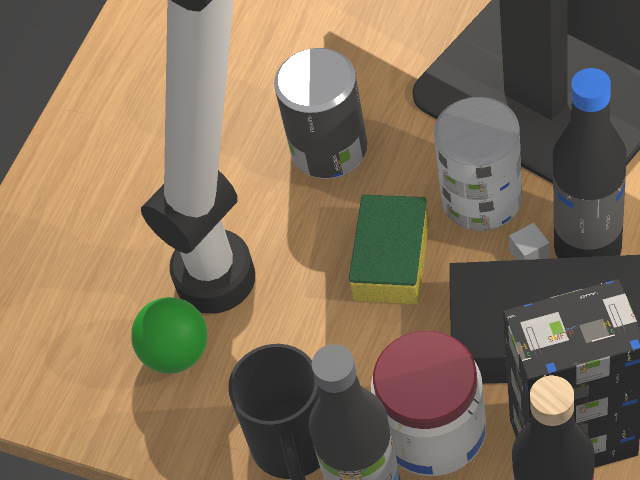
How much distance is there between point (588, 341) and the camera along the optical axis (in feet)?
3.760

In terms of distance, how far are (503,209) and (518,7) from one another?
0.179 meters

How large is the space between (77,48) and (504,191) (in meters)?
1.215

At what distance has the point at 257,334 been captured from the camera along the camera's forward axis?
4.594 ft

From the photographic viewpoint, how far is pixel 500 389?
4.392 ft

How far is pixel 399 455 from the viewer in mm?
1284

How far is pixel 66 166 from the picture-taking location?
5.032ft

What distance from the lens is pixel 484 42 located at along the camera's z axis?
1537 mm

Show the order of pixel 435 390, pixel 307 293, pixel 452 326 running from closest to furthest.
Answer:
1. pixel 435 390
2. pixel 452 326
3. pixel 307 293

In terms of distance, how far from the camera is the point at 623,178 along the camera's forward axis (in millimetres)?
1297

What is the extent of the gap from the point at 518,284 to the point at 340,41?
36.6 centimetres

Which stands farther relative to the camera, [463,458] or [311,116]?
[311,116]

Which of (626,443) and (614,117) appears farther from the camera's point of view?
(614,117)

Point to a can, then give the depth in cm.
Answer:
[321, 112], 139.6 cm

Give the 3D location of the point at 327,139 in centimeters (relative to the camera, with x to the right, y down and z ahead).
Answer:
(0.7, -9.1, 142.9)

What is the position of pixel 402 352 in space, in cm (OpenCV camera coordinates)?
(6.6, 9.0, 125.8)

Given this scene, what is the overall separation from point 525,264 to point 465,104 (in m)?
0.150

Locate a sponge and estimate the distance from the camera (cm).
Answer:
(389, 249), 138.6 cm

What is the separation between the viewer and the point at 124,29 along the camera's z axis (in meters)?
1.623
